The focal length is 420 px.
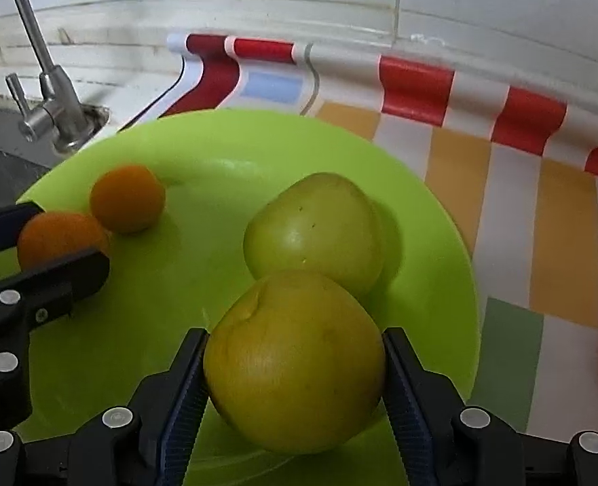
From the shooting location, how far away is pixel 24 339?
95mm

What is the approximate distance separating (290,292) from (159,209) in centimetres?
10.4

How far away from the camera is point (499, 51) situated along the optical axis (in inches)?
7.98

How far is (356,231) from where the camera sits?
13.2 centimetres

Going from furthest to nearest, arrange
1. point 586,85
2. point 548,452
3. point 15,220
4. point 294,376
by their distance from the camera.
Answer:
1. point 586,85
2. point 15,220
3. point 294,376
4. point 548,452

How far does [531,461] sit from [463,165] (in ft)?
0.581

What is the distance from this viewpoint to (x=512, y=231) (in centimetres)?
18.3

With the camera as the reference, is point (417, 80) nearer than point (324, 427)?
No

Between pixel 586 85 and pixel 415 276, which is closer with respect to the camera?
pixel 415 276

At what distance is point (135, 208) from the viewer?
0.171 metres

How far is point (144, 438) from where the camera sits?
2.78 inches

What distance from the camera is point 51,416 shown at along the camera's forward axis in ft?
0.415

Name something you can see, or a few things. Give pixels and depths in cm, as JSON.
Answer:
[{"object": "striped mat", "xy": [561, 234], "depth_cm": 18.0}, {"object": "paler green apple", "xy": [315, 234], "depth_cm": 12.9}, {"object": "yellow-green apple", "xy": [294, 363], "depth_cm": 8.9}]

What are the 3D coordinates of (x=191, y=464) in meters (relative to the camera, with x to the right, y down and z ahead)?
(-0.035, 0.074, 0.122)

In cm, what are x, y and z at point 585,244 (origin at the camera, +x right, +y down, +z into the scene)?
(14.4, 0.2, 17.5)

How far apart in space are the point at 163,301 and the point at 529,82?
218 millimetres

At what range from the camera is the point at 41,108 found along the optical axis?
24.5 cm
